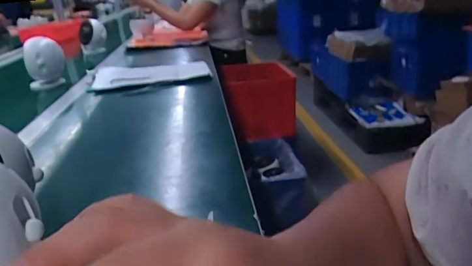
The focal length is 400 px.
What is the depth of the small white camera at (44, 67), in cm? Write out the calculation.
Edges: (43, 36), (43, 90)
Actual span ≈ 14.5 cm
Span in pixels = 90 − 36 = 54 px
Depth = focal length × actual span / span in pixels = 400 × 14.5 / 54 = 107.4 cm
